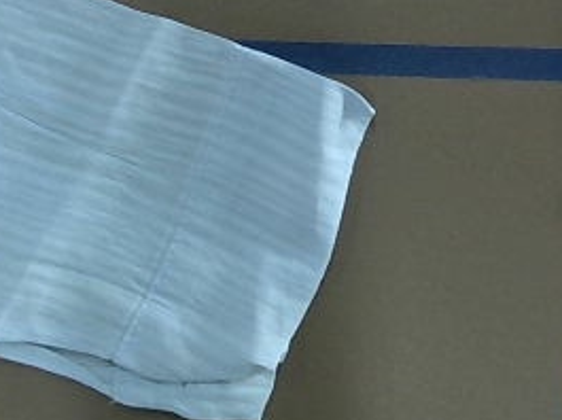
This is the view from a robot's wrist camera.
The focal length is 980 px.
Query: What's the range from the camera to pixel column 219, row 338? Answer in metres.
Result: 0.320 m.
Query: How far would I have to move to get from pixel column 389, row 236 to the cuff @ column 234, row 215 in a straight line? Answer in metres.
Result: 0.051 m.
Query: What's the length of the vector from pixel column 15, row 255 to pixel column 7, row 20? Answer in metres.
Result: 0.077 m.
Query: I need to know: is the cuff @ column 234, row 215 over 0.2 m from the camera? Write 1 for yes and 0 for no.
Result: 1
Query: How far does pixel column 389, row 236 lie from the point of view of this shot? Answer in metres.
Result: 0.315 m.
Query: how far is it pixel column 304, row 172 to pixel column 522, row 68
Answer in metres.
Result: 0.076 m.
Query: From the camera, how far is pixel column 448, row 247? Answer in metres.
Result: 0.312 m.
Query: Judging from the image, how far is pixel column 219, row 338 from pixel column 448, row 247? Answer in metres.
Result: 0.080 m.
